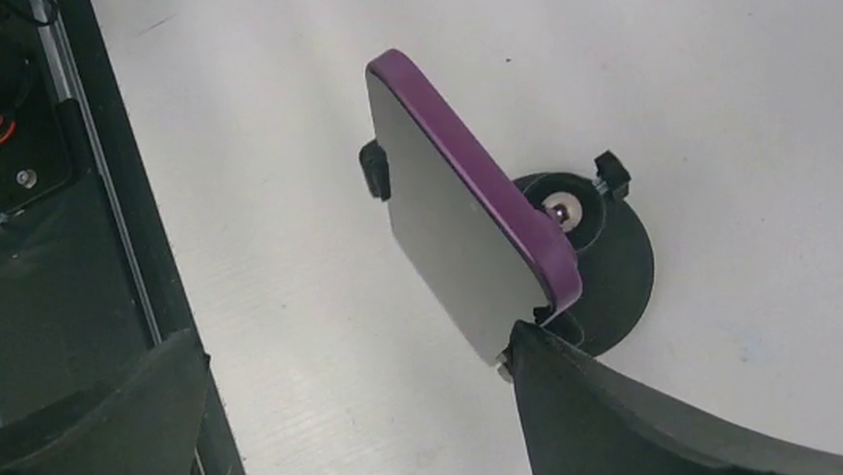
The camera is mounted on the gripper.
(1) Exercise: find the lateral displacement from the fingertips to the phone.
1) left by 3 centimetres 2) right by 3 centimetres
Solution: 2) right by 3 centimetres
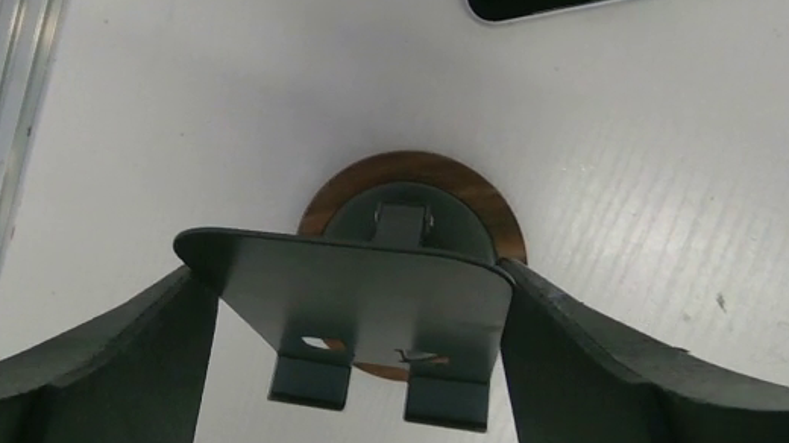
(2) Exercise: find the lateral displacement from the fingertips to the round brown disc. (Unit: centimeters) Roughly is fine.
Solution: Right by 2 centimetres.
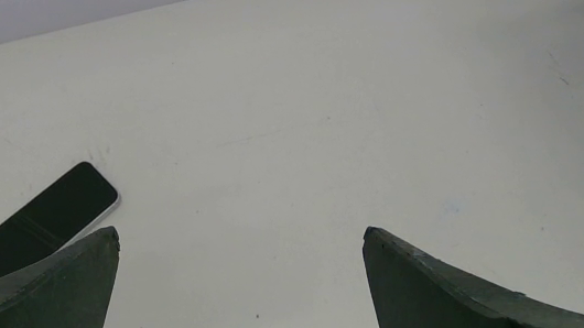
(3) Exercise: find the lateral displacement from the fingertips to the phone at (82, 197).
1) left by 17 centimetres 2) right by 17 centimetres
Solution: 1) left by 17 centimetres
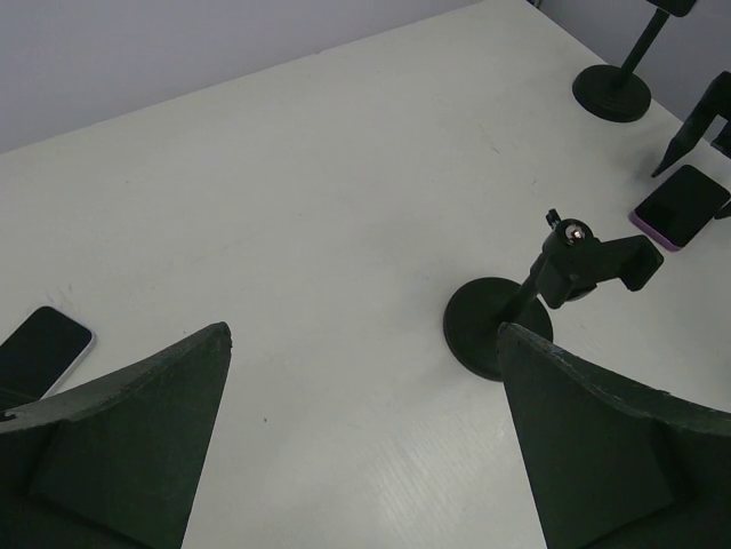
(4) Exercise: find the lateral displacement from the fingertips to the phone stand at (575, 262).
1) right by 13 centimetres 2) left by 13 centimetres
Solution: 1) right by 13 centimetres
